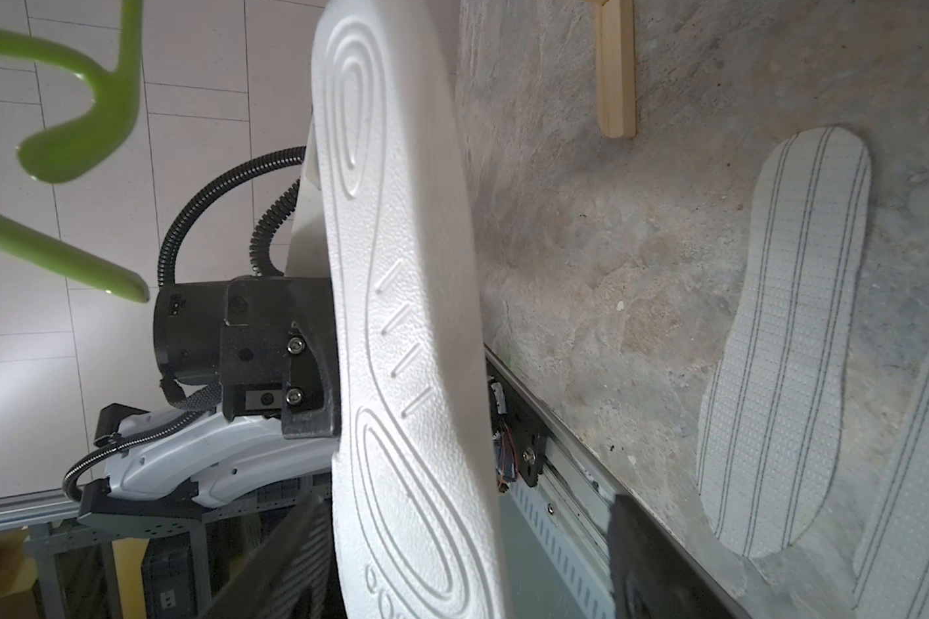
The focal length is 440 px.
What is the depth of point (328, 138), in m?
0.127
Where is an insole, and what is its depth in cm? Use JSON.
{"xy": [771, 404], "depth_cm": 24.1}
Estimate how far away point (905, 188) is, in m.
0.188
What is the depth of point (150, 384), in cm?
71.5
